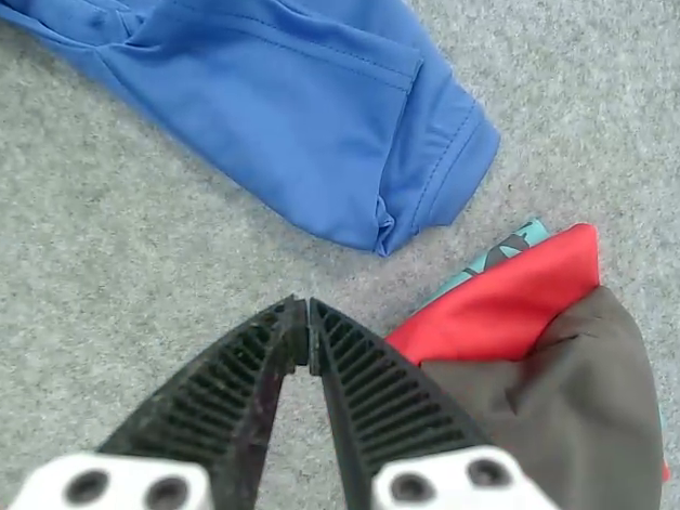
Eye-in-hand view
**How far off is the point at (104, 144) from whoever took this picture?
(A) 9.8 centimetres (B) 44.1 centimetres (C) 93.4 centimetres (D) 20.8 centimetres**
D

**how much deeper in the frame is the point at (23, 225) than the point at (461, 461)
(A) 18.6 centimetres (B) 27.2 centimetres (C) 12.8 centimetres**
C

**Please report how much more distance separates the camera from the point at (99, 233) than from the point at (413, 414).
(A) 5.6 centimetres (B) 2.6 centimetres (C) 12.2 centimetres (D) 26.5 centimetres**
C

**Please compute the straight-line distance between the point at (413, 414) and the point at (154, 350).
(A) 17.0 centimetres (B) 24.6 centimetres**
A

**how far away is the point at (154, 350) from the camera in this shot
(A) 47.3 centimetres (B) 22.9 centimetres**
B

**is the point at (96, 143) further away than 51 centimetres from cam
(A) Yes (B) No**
B

